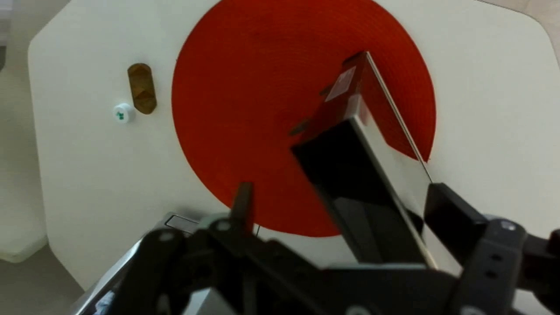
Where in the image can you see the white counter? -> (489, 109)
Find the brown block and give the pixel. -> (142, 87)
From the viewpoint of this shot, is the point at (143, 13) under 200 millimeters away? Return a boolean. -> false
Depth estimate for the point at (290, 120), please. In millimetres, please. -> 451
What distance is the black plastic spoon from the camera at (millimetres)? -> not visible
